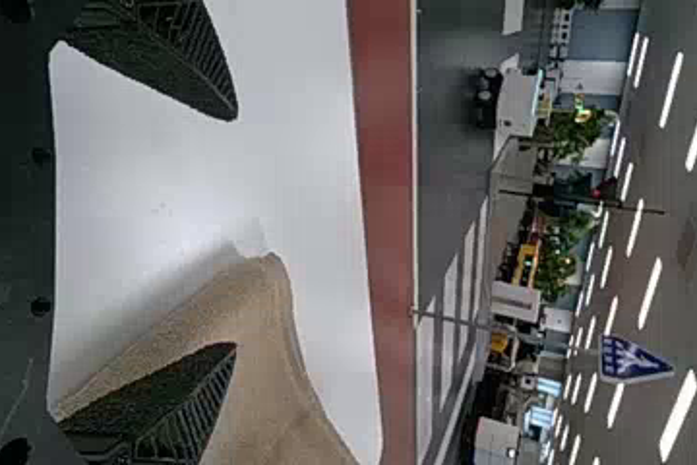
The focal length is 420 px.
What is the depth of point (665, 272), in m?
5.825
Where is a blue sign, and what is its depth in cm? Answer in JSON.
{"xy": [630, 357], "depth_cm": 299.8}
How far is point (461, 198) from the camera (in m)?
5.029
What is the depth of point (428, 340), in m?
4.412
